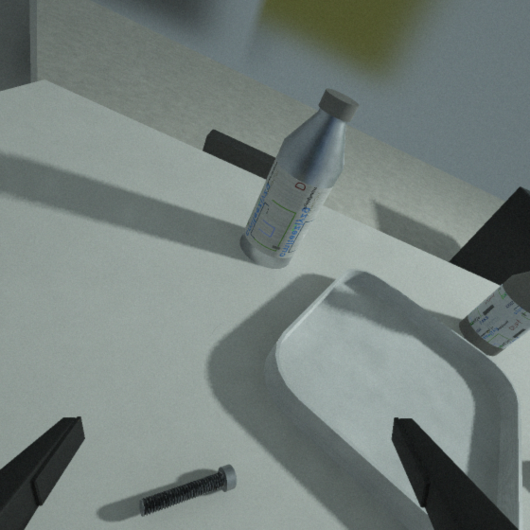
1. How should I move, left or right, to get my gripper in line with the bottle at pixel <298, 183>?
Measured against the claw, the bottle at pixel <298, 183> lies right.
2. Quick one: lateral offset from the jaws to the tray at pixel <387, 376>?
For the fingers to line up with the tray, the hand should shift 11.4 cm right.
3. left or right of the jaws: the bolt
To reach the bolt, the hand has to go left.
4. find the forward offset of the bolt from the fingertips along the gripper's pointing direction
To be level with the bolt, the gripper must still advance 4.4 cm.
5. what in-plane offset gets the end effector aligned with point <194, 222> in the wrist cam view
For a straight-on approach to point <194, 222>, shift the end effector 6.6 cm left and 1.8 cm up.
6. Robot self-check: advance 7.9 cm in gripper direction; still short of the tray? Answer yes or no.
yes
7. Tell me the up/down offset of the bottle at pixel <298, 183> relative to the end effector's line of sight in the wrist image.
In the wrist camera image, the vertical offset of the bottle at pixel <298, 183> from the gripper's pointing line is 6.3 cm up.
